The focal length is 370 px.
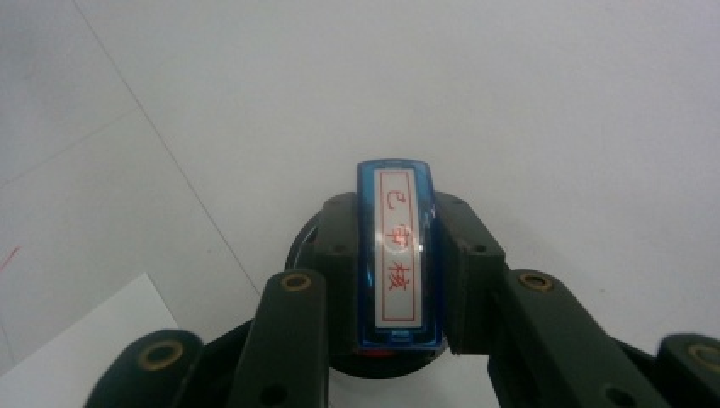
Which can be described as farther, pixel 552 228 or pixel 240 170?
pixel 240 170

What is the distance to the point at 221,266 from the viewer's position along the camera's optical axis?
0.155 metres

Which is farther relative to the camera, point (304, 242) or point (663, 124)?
point (663, 124)

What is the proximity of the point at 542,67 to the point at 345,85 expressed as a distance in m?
0.100

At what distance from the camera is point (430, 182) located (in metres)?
0.100

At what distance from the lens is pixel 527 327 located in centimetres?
6.1

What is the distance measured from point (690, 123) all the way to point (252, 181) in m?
0.203

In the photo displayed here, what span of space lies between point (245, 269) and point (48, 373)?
0.274 feet

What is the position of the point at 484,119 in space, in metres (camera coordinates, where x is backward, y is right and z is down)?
(-0.176, 0.060, -0.041)

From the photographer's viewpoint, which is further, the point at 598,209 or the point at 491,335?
the point at 598,209

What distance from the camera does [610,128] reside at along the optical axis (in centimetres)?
16.9

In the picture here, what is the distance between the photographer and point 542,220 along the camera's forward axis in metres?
0.154

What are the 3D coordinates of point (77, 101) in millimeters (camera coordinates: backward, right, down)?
(-195, -150, -55)

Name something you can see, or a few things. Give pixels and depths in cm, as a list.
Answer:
- narrow blue stamp (396, 255): 8.9 cm

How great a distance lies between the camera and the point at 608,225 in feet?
0.497

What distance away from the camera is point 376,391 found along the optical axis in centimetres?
13.2

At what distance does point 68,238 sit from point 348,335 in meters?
0.154

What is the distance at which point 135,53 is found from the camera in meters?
0.206
